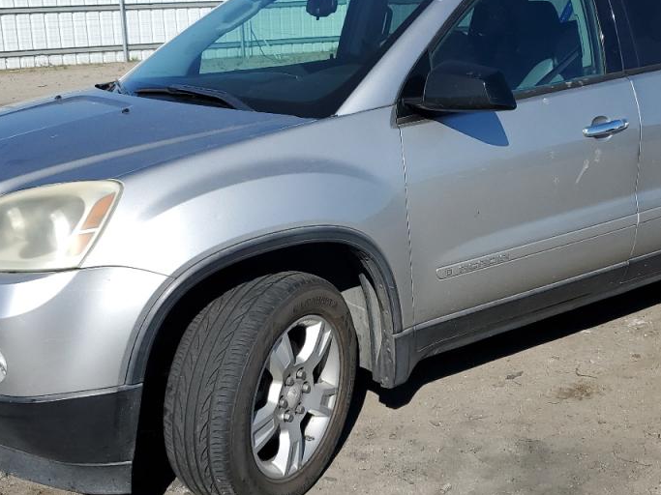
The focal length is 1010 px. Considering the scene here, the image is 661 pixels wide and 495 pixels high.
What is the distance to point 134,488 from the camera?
12.0 ft

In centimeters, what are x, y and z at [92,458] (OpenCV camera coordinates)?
(-72, 64, 307)

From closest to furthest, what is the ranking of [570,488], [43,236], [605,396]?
[43,236] < [570,488] < [605,396]

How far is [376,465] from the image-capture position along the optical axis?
12.4ft

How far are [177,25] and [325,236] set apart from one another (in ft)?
70.0

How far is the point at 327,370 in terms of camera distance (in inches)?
139

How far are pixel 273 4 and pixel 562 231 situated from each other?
168 centimetres

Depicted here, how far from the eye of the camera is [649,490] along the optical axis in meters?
3.53

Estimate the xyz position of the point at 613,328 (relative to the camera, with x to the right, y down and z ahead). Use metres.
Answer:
(1.45, 0.41, 5.14)

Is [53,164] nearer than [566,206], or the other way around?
[53,164]

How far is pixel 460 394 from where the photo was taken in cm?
439

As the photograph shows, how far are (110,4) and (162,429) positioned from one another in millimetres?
20632

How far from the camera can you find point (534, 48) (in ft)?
13.1

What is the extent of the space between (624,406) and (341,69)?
73.1 inches

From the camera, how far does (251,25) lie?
179 inches

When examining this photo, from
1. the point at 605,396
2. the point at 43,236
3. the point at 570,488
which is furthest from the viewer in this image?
the point at 605,396

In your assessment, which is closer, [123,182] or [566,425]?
[123,182]

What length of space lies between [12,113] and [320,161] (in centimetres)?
140

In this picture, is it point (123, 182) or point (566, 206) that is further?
point (566, 206)

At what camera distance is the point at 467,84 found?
3.39 metres

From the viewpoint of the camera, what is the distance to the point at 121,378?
297 cm

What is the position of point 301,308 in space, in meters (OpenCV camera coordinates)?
(-0.09, 0.20, 3.29)

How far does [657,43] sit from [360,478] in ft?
7.38
